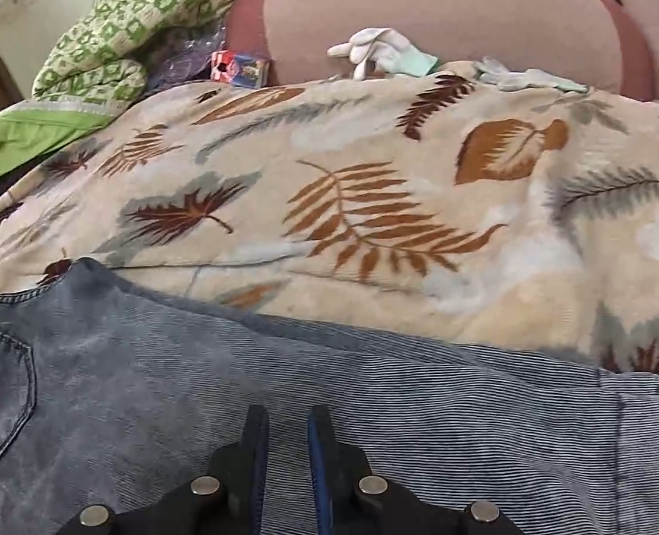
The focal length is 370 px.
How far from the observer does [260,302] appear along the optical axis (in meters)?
0.223

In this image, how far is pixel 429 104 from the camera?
0.402 metres

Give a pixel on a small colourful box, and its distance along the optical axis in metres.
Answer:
(242, 69), 0.568 metres

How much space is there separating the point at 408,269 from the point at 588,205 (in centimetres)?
18.6

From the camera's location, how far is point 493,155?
1.016 ft

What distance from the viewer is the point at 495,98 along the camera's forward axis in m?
0.398

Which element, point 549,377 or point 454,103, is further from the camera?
point 454,103

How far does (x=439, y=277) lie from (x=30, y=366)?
0.946 ft

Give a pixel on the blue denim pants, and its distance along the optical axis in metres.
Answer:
(278, 392), 0.163 metres

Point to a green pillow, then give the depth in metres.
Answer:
[40,131], 0.483 metres

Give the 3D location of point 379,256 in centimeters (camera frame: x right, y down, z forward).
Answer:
(3.2, -0.8, 23.3)

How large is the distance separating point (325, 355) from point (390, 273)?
0.070 m

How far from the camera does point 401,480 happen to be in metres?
0.127

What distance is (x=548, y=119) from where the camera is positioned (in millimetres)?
348

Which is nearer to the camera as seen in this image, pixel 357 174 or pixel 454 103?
pixel 357 174

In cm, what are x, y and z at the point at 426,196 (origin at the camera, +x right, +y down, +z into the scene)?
(7.7, -5.7, 28.1)

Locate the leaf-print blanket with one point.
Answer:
(397, 208)

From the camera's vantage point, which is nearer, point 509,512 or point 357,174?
point 509,512

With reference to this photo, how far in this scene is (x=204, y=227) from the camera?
290 mm

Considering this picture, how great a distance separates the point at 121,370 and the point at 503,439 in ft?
0.675

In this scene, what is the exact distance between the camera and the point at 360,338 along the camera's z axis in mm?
178
